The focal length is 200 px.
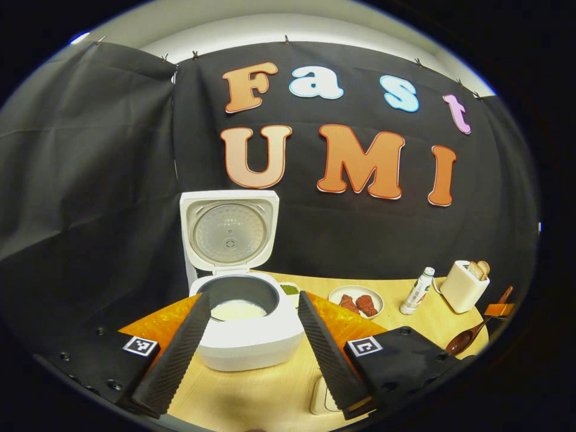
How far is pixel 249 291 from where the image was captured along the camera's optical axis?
1.654ft

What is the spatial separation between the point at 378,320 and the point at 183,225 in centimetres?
66.7

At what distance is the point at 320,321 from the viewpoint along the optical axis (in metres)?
0.10

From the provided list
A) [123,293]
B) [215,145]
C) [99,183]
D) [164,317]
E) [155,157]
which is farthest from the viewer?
[215,145]

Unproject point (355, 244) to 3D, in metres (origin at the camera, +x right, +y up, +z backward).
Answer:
(0.288, -0.133, -0.767)

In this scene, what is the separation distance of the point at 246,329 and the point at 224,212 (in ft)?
0.98

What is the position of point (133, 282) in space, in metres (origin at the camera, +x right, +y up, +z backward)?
(-0.643, -0.330, -0.574)

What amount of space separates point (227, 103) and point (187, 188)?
53.5 centimetres

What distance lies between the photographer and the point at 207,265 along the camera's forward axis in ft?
1.58

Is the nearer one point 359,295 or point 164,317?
point 164,317

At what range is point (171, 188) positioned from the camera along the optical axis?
84.0 centimetres

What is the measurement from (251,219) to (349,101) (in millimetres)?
664

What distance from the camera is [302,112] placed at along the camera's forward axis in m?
0.68

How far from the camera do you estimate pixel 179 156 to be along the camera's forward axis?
82.0 centimetres

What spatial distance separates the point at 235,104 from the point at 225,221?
675mm

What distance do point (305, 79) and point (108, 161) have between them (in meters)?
0.88

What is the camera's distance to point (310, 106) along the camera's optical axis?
0.67m

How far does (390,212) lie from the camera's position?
69.9cm

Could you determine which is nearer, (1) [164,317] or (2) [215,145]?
(1) [164,317]

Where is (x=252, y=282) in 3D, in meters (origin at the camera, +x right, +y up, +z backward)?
(-0.092, -0.209, -0.496)

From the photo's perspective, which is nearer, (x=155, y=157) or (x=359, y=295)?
(x=359, y=295)

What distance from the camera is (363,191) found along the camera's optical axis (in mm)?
709

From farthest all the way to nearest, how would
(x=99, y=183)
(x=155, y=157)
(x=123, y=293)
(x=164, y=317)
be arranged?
(x=155, y=157), (x=123, y=293), (x=99, y=183), (x=164, y=317)
